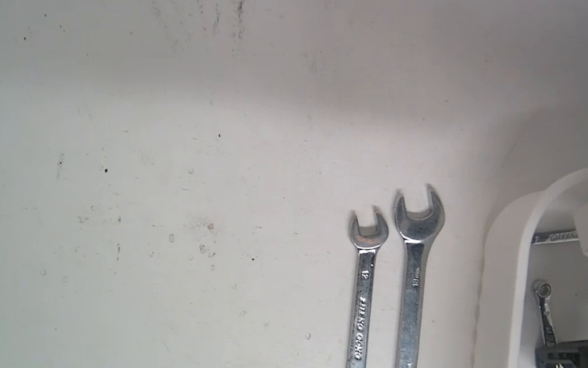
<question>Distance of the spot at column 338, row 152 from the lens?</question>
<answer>0.273 m</answer>
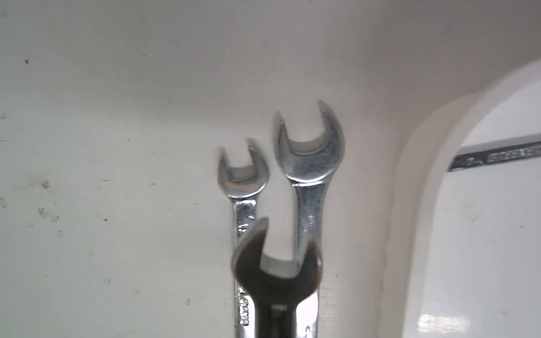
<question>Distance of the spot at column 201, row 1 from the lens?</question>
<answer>0.170 m</answer>
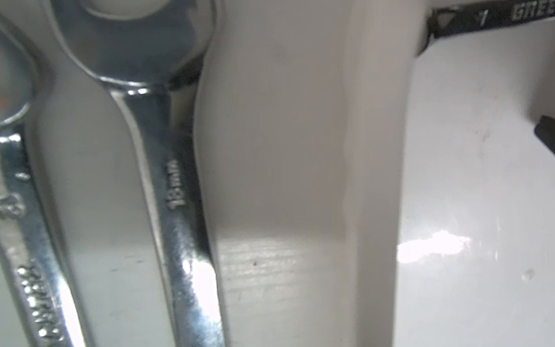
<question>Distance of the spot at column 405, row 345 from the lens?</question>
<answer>0.137 m</answer>
